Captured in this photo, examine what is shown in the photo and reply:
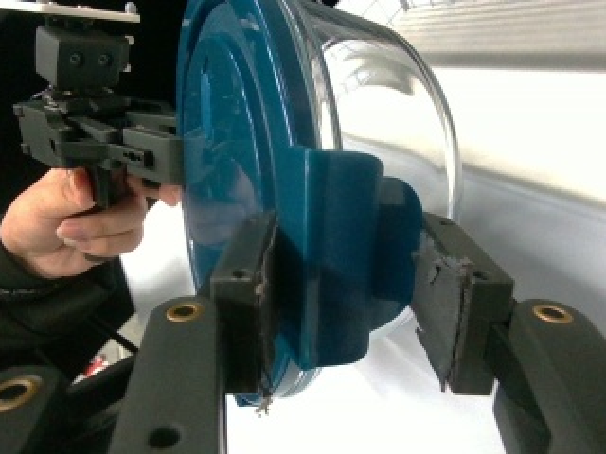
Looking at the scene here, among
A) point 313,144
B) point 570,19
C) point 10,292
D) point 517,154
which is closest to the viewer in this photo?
point 313,144

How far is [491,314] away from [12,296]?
380mm

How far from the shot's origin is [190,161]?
197 mm

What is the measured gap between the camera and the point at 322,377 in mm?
247

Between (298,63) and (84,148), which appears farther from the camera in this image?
(84,148)

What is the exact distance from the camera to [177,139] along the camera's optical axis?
0.652ft

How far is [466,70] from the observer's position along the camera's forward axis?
304mm

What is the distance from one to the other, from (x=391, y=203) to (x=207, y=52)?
0.104 m

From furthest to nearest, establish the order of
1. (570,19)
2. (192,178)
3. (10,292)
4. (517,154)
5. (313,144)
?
(10,292) > (570,19) > (517,154) > (192,178) > (313,144)

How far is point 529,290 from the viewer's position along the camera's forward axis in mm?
200

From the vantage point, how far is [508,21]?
12.00 inches

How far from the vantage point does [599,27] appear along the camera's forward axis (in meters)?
0.247

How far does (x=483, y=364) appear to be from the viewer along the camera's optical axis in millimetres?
75

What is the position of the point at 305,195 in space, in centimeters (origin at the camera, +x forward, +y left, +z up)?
(8.3, -0.1, 0.6)

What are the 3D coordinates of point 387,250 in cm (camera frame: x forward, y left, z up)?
(9.6, -2.0, -0.6)

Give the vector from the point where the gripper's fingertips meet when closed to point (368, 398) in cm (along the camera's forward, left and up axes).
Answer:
(10.9, -2.6, -8.6)

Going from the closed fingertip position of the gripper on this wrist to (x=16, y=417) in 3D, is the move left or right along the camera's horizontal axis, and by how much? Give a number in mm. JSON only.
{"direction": "left", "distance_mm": 43}

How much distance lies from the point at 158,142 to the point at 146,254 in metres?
0.344

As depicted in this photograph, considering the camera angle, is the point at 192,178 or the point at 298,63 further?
the point at 192,178

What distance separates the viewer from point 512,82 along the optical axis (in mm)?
267

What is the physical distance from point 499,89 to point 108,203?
0.875 ft

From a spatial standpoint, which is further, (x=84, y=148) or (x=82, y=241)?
(x=82, y=241)

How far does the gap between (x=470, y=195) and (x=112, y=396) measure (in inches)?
9.40

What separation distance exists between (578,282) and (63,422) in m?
0.207

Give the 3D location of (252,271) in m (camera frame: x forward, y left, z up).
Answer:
(0.071, 0.009, -0.008)

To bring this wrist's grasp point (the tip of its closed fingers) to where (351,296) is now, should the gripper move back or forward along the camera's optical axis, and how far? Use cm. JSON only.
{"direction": "back", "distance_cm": 2.3}

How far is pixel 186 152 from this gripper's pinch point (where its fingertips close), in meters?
0.119
